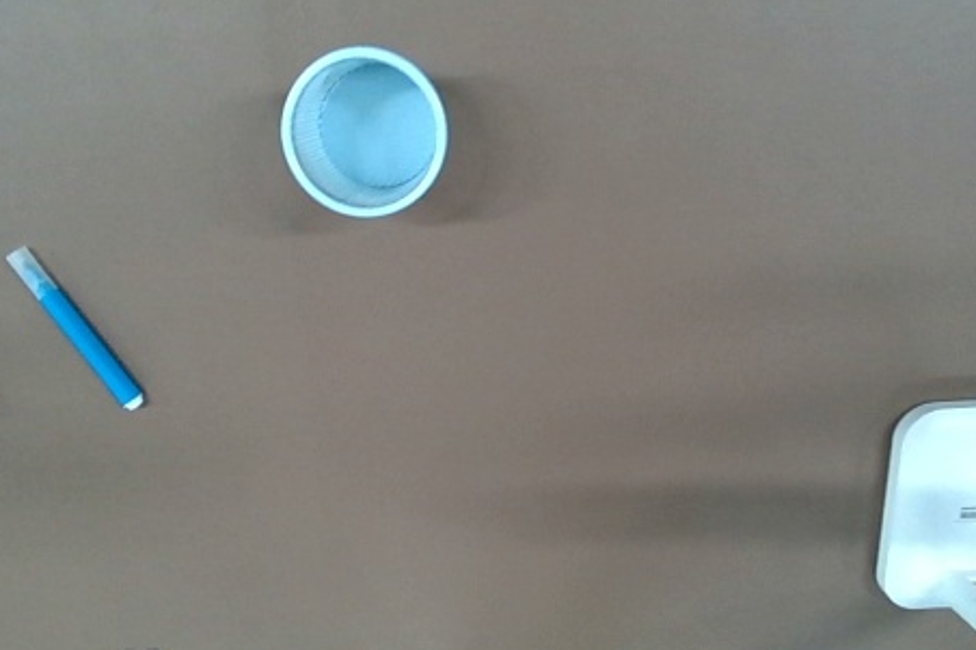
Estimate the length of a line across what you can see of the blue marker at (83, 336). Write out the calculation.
Real span ≈ 13.5 cm
Opposite edges: (16, 251), (139, 407)
Span in the image = √((139 − 16)² + (407 − 251)²) = 199 px
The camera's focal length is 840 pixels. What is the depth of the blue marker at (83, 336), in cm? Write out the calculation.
Depth = focal length × real span / span in the image = 840 × 13.5 / 199 = 57.0 cm
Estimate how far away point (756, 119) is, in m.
0.547
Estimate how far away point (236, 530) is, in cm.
64.3
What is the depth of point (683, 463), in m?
0.626
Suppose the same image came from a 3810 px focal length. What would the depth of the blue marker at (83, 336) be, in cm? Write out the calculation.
Depth = focal length × real span / span in the image = 3810 × 13.5 / 199 = 258.5 cm
